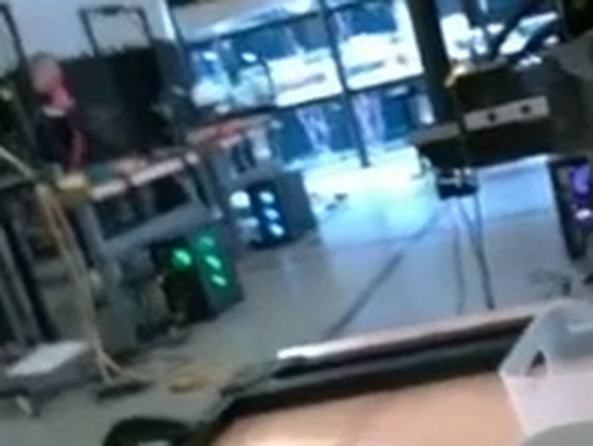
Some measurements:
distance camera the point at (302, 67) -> 4.73 metres
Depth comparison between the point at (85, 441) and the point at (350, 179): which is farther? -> the point at (350, 179)
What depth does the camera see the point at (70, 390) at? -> 4.03 metres
